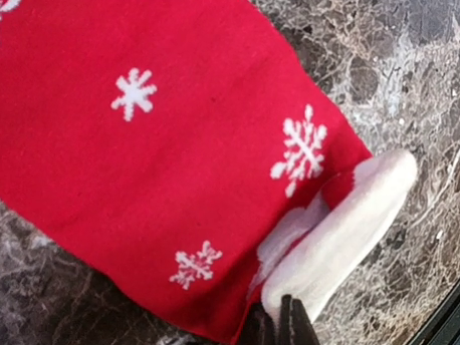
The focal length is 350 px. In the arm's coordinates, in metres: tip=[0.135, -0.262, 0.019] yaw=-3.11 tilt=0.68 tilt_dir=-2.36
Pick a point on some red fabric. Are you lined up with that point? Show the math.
Red fabric: pixel (133, 193)
Going straight down, the gripper lands at: (255, 296)
Error right in the picture ≈ -0.036 m
Error up in the picture ≈ 0.038 m
Picture right, in the arm's axes = (cos(yaw), sin(yaw)) = (cos(-3.11), sin(-3.11)) = (-1.000, -0.032)
Picture up, in the arm's axes = (-sin(yaw), cos(yaw)) = (0.032, -1.000)
Move = error right * picture right + error up * picture up = -0.036 * (-1.000, -0.032) + 0.038 * (0.032, -1.000) = (0.037, -0.037) m
Target = tip + move = (0.135, -0.262) + (0.037, -0.037) = (0.172, -0.299) m
Length of the move = sqrt(0.037^2 + (-0.037)^2) = 0.052 m
Lined up (within 0.02 m)? 0.052 >= 0.02, so no
